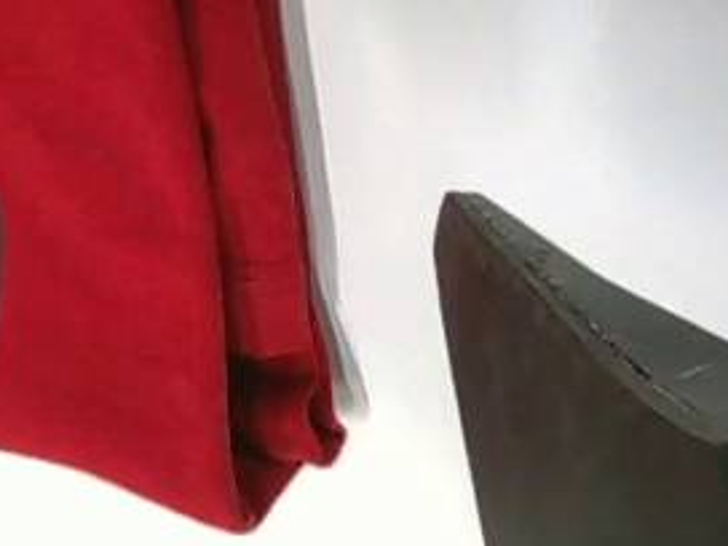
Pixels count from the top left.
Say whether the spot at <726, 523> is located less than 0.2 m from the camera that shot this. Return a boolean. True
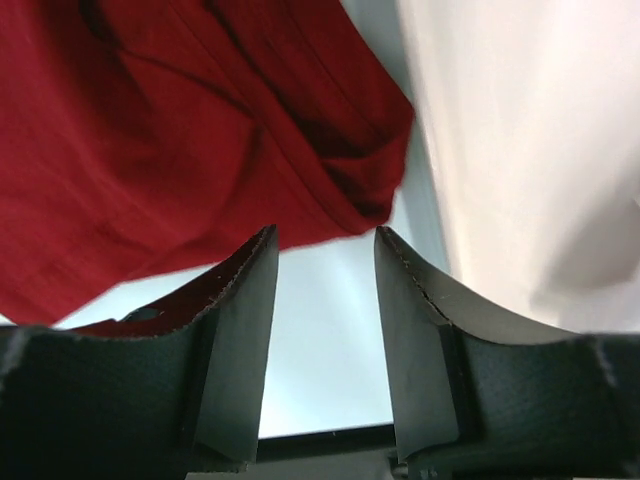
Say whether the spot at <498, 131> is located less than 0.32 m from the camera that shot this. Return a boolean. True
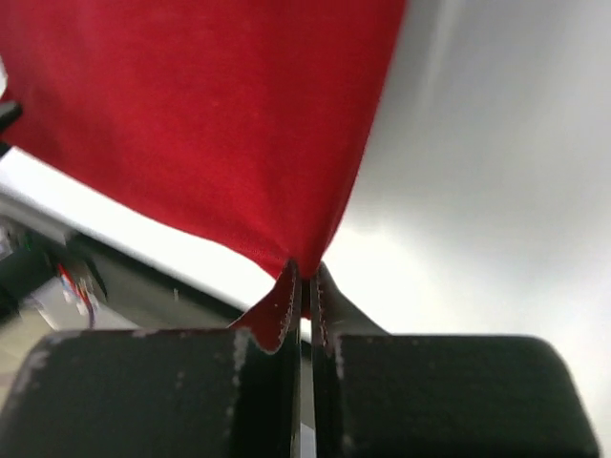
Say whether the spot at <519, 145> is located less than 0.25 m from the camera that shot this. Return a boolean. True
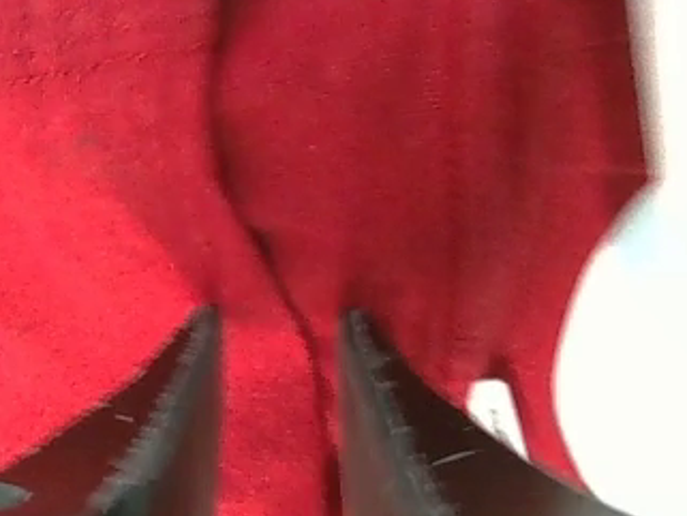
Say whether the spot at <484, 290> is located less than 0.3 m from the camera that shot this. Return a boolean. True
